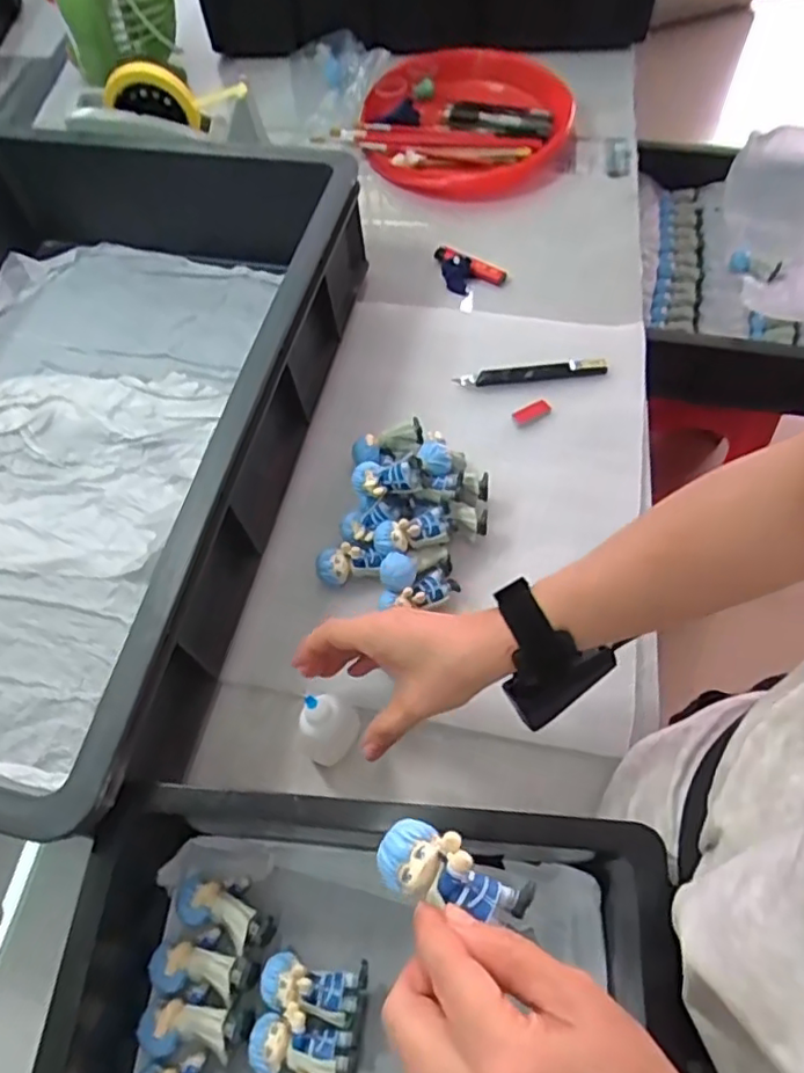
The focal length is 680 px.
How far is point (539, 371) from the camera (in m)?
0.62
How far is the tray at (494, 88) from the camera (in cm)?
79.8
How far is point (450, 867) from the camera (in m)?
0.26
